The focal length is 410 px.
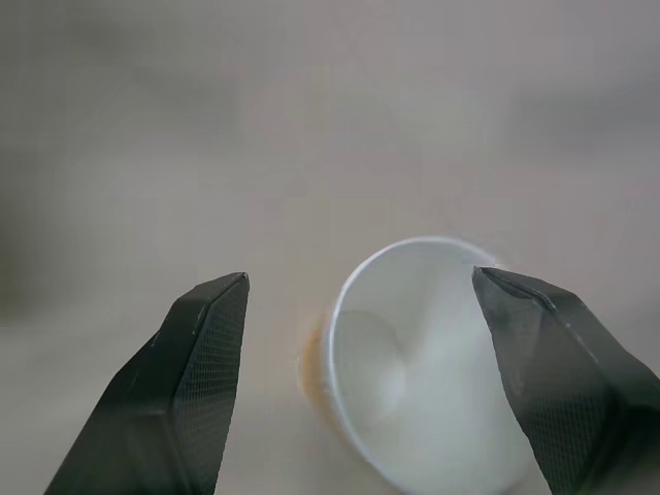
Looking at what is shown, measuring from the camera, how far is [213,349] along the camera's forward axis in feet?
0.243

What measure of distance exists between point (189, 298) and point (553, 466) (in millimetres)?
72

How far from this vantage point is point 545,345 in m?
0.072

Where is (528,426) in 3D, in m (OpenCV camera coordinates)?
(0.039, 0.034, 0.077)

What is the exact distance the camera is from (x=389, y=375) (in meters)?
0.194

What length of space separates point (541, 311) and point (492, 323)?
2.0 cm

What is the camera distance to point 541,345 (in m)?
0.073

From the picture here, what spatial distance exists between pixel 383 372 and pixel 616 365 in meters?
0.140

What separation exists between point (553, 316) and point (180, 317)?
0.212ft

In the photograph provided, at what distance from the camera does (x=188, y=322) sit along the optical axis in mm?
70

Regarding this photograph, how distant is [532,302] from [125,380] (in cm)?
7.1

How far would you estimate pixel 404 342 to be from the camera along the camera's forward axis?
0.198 m

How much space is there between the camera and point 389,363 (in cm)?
19.7

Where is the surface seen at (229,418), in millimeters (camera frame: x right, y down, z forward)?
(-19, 34, 82)

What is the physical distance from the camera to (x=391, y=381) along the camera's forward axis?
0.194m

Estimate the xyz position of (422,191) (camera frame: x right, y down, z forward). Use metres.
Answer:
(0.062, -0.036, 0.261)

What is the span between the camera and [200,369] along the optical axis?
0.067 metres
